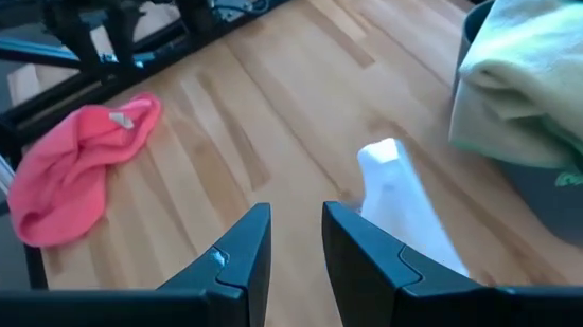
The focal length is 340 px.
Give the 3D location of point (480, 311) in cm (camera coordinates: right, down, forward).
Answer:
(2.3, 1.8, 4.3)

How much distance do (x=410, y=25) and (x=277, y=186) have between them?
329 millimetres

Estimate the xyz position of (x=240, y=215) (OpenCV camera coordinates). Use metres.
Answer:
(-0.065, 0.065, 0.431)

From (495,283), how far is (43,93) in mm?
701

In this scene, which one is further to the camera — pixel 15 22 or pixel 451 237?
pixel 451 237

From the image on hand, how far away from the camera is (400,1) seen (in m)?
0.57

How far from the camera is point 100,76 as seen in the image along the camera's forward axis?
55.3 cm

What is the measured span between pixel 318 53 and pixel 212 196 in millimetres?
274

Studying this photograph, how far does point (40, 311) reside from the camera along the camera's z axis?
32mm

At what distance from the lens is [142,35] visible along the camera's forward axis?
1.965 feet

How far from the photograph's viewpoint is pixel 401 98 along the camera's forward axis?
18.94 inches

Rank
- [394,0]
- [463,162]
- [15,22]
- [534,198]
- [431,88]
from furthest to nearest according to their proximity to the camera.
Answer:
[394,0]
[431,88]
[463,162]
[534,198]
[15,22]

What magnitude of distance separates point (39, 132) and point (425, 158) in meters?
0.59

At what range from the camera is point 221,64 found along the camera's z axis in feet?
1.83

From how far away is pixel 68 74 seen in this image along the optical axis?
57.8 cm

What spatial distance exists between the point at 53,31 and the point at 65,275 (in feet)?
0.97

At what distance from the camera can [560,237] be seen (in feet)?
1.23

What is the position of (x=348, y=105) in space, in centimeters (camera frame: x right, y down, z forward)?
(7.8, -8.1, 48.7)

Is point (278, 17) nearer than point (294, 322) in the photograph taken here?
No

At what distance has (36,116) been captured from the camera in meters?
0.55

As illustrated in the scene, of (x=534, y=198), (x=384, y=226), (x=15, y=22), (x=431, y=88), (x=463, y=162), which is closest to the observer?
(x=384, y=226)

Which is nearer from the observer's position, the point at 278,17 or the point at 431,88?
the point at 431,88

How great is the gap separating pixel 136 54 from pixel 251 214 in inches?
22.71
